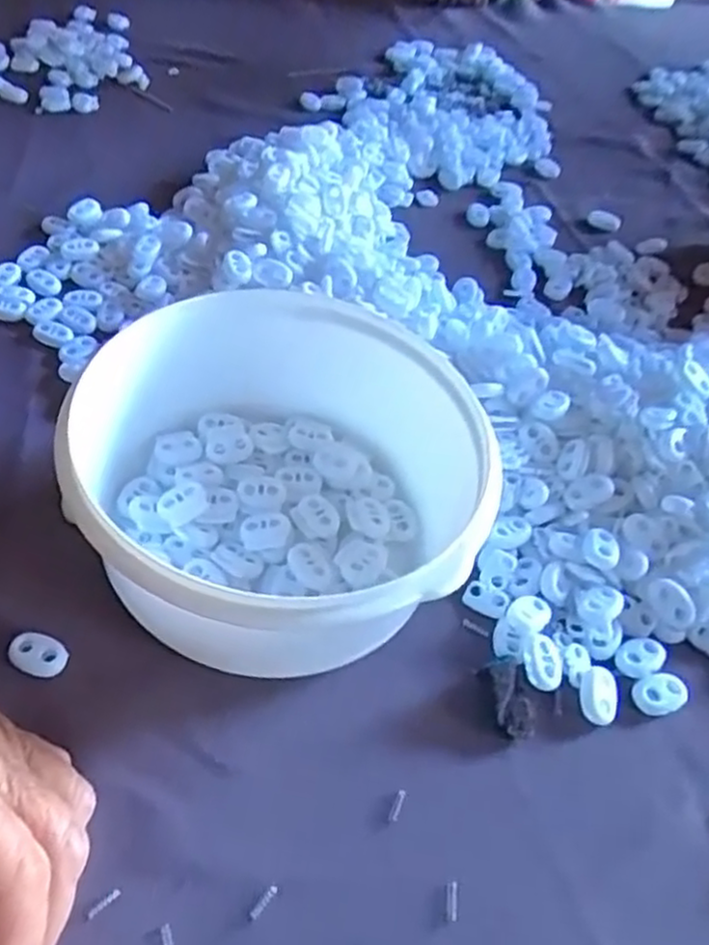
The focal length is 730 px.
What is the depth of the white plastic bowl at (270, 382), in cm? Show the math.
Edges: (55, 475), (502, 475)
Actual size ≈ 18.5 cm
Size in pixels = 502 - 55 = 447 px
Distance = focal length * actual size / size in pixels = 730 * 18.5 / 447 = 30.2 cm
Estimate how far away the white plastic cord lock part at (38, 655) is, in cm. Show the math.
Edges: (7, 655), (69, 655)
Actual size ≈ 2.4 cm
Size in pixels = 69 - 7 = 62 px
Distance = focal length * actual size / size in pixels = 730 * 2.4 / 62 = 28.3 cm
